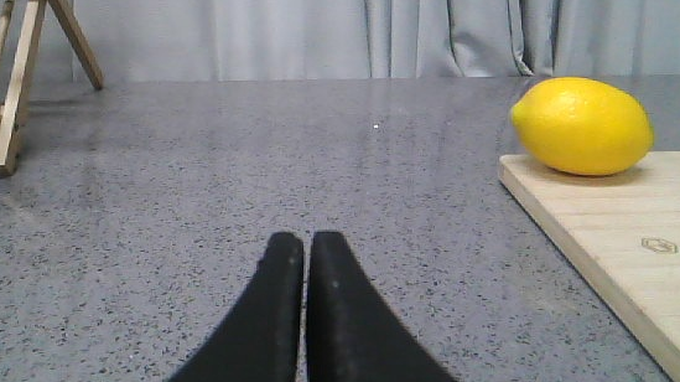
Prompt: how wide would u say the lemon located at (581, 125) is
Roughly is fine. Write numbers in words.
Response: Six centimetres

